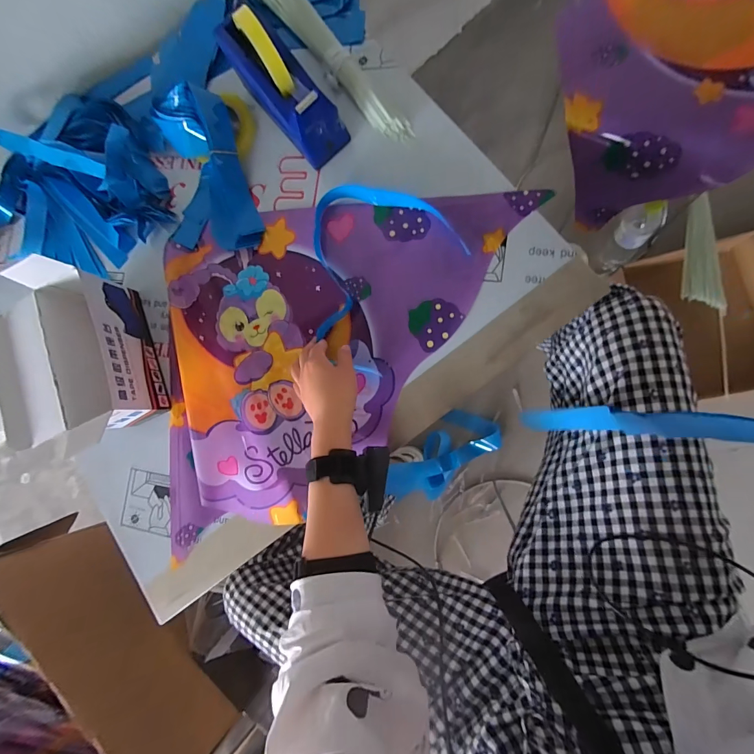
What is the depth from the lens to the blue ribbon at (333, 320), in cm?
53.5
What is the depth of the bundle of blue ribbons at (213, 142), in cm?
57.2
